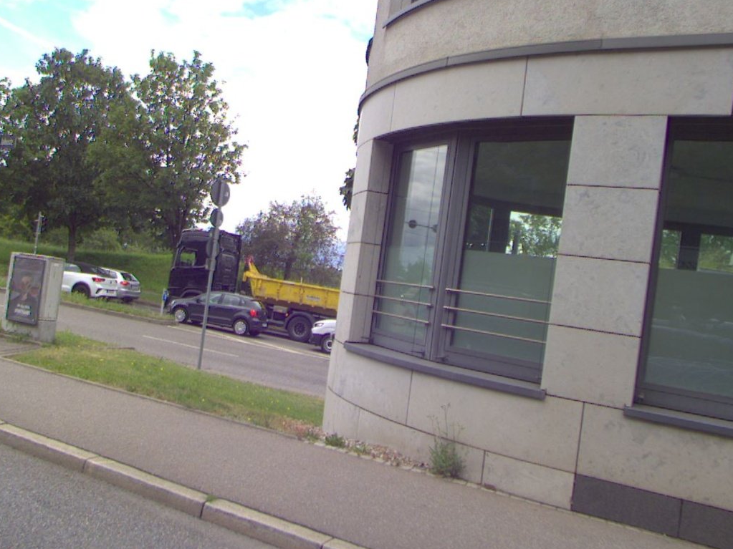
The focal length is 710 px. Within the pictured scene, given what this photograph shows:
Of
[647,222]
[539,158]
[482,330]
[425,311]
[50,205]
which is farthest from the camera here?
[50,205]

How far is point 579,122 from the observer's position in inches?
213

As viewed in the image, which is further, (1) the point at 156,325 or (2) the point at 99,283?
(2) the point at 99,283

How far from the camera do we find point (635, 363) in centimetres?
518

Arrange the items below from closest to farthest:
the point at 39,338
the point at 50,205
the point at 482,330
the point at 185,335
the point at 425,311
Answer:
the point at 482,330 → the point at 425,311 → the point at 39,338 → the point at 185,335 → the point at 50,205

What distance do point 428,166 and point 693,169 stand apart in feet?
10.1

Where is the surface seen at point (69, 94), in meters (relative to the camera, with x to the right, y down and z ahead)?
(-16.59, -9.70, 37.77)

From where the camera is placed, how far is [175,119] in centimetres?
3016

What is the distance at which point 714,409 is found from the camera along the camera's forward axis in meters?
5.16

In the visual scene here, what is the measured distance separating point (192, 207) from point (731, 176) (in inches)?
1111

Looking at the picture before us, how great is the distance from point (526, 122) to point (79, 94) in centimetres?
4327

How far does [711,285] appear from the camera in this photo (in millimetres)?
5250

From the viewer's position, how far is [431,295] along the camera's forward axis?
6.34m

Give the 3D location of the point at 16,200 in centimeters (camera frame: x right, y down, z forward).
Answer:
(-2038, -413, 3914)

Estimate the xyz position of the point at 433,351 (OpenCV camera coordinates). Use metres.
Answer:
(0.56, 0.64, 6.20)

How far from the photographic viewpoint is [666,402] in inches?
207

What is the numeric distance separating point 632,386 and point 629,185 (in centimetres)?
136

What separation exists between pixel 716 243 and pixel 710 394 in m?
1.01

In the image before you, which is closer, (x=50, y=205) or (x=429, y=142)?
(x=429, y=142)

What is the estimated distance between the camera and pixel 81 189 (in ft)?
126

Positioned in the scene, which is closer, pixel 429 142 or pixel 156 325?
pixel 429 142

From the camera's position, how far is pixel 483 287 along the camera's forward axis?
6046 millimetres

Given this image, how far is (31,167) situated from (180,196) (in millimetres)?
13003
